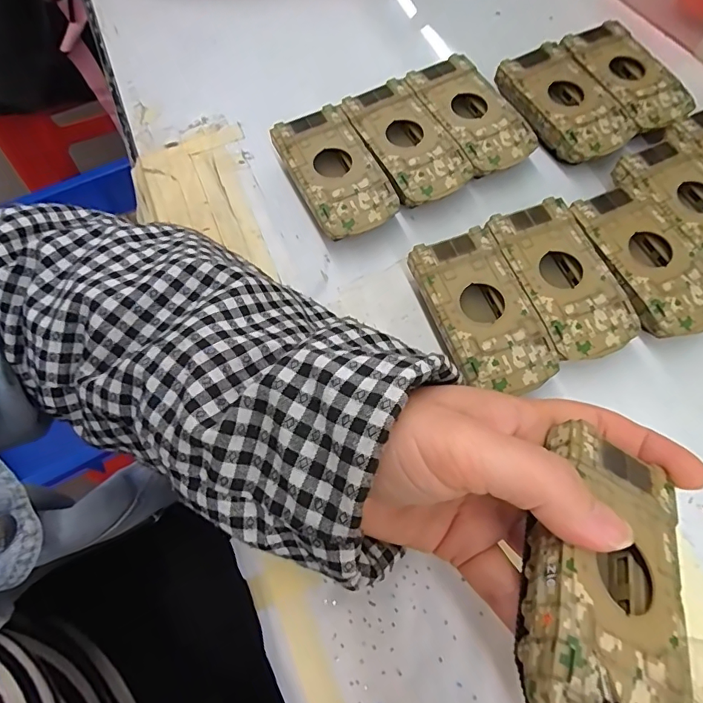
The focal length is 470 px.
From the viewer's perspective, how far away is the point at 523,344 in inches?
9.85

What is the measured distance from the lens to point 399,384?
0.510 ft

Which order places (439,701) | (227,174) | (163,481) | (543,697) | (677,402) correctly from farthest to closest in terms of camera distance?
(163,481) → (227,174) → (677,402) → (439,701) → (543,697)

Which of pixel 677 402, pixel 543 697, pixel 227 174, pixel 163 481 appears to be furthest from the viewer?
pixel 163 481

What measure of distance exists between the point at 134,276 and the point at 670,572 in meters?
0.246

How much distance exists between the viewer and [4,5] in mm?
573

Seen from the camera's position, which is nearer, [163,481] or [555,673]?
[555,673]

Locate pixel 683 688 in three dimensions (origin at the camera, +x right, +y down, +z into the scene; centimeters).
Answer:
(9.6, 9.8, 13.7)

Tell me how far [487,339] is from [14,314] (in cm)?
24.0

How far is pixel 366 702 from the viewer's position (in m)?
0.208

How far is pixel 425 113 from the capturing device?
1.037ft

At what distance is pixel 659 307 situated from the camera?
25.8 cm

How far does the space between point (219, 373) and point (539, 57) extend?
0.321 m

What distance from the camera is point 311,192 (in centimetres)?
29.2

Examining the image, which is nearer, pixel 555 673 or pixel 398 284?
pixel 555 673

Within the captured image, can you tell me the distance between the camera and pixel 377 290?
29.2 centimetres

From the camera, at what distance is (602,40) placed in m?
0.341

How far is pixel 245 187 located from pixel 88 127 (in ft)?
3.635

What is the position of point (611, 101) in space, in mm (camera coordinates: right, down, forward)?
(175, -168, 319)

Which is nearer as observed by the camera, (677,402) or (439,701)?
(439,701)

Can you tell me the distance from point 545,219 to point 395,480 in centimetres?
20.0

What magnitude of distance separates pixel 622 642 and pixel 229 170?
1.068 ft

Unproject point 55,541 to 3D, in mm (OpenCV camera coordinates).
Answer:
(-150, 96, 241)
